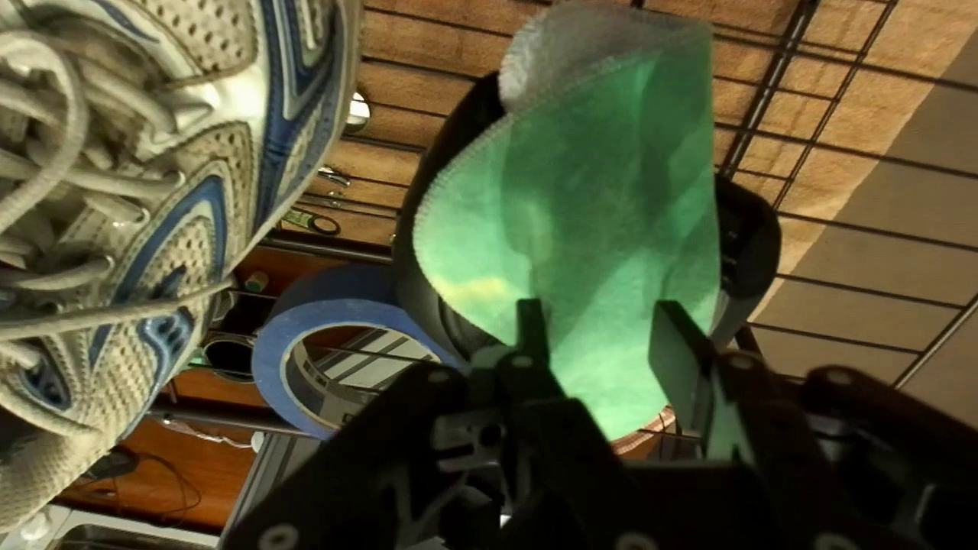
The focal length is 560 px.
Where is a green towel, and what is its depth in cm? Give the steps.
Location: (568, 208)
Opposite edges: (484, 133), (718, 265)
Size in the image = √((718 - 484)² + (265 - 133)²) = 269 px
Physical size ≈ 8.5 cm
Distance = focal length · physical size / size in the image = 560 · 8.5 / 269 = 17.7 cm
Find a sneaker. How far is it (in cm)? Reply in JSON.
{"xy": [174, 98], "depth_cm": 15.4}
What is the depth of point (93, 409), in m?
0.18
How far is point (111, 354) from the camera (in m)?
0.18
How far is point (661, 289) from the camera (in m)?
0.18
